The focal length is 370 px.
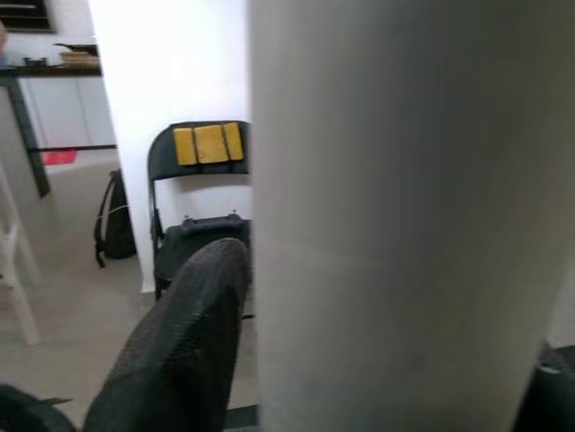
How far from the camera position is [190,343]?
2.40 inches

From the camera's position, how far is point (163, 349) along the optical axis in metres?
0.059

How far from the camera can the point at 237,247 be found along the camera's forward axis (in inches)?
3.52

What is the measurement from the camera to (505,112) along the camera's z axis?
46 millimetres

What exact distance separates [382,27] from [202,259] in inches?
2.29

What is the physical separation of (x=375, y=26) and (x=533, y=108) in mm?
23

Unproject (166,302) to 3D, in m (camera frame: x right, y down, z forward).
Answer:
(-0.023, 0.017, 0.069)

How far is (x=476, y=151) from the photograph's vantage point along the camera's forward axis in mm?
48

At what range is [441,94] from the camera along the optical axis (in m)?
0.045

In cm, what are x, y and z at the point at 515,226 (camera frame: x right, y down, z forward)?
(3.3, 0.2, 5.3)

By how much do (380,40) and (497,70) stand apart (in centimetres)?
1.5

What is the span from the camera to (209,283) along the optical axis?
0.072 m

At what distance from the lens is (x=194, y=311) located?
0.065m

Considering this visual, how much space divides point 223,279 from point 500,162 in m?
0.054

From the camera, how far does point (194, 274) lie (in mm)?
75

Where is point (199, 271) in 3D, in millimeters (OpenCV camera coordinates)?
(-19, 12, 76)
